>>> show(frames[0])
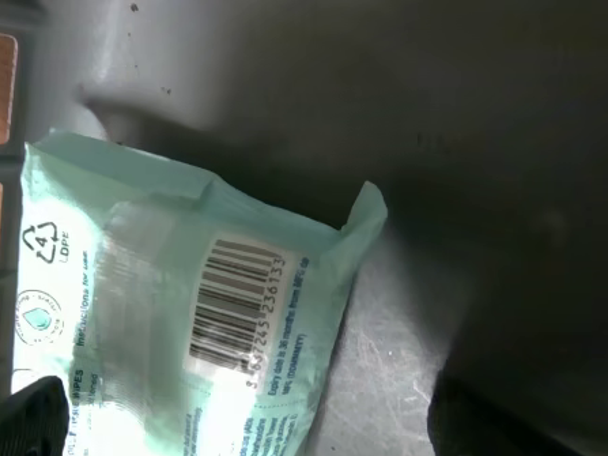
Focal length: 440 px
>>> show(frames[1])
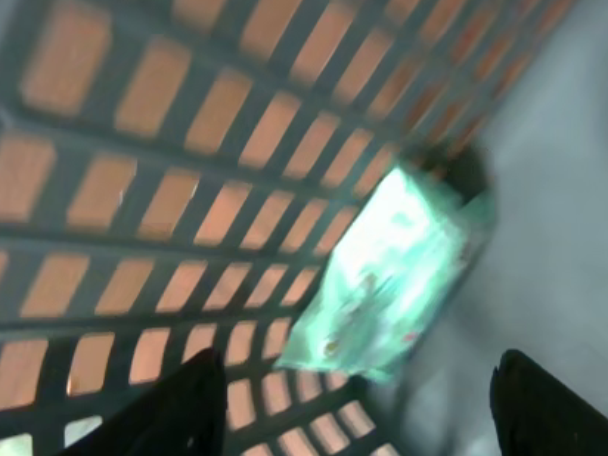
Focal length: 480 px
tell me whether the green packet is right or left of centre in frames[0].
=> left
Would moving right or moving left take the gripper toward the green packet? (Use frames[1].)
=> right
